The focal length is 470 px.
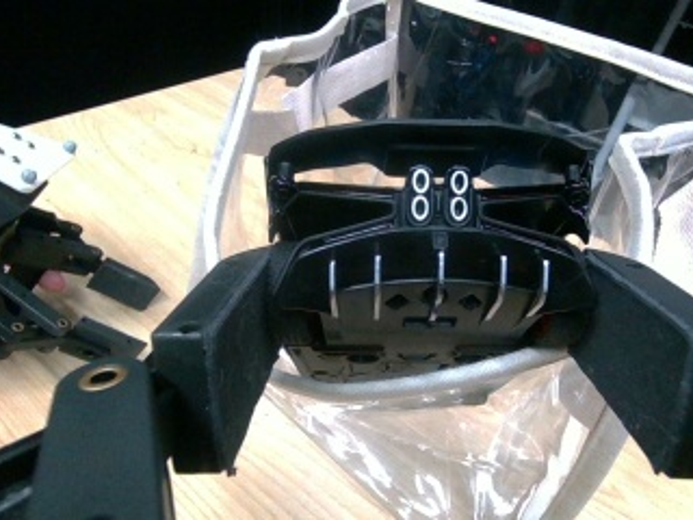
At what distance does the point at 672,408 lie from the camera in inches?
2.67

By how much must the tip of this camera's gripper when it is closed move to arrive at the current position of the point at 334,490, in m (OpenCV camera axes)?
(-0.023, 0.122, 0.151)

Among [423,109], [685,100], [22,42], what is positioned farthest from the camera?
[22,42]

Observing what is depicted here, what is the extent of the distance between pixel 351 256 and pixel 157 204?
39.1cm

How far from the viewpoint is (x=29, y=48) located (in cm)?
114.2

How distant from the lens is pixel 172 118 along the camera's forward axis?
1.813 ft

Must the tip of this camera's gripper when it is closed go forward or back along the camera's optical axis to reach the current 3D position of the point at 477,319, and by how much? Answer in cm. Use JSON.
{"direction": "back", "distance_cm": 2.3}

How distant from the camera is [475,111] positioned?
32.4 cm

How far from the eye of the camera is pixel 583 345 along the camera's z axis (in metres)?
0.091

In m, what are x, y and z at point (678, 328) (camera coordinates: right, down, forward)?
(0.050, 0.010, 0.067)

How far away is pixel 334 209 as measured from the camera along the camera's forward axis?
95mm

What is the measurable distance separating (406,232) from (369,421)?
9.34 inches

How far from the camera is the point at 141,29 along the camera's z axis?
1.292m

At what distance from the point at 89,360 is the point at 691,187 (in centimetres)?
33.5

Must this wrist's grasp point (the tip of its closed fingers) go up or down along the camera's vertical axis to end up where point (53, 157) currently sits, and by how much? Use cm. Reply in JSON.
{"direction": "up", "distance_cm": 6.2}

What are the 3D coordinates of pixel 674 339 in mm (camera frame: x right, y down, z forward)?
(49, 12, 67)

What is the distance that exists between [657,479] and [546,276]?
286mm

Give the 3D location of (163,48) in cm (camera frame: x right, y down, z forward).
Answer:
(-51.3, -59.6, 135.9)

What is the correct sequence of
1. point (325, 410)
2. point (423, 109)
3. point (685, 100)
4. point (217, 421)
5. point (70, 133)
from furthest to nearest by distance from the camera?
point (70, 133), point (423, 109), point (325, 410), point (685, 100), point (217, 421)

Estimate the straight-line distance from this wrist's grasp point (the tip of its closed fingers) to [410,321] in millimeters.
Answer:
23

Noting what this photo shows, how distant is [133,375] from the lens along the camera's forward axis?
0.066 meters

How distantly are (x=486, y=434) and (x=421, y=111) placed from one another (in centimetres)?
22.9

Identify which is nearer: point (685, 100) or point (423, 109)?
point (685, 100)

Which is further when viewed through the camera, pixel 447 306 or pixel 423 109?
pixel 423 109

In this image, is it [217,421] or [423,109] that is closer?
[217,421]

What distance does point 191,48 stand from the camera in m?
1.415

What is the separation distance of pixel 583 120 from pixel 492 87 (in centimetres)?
6.5
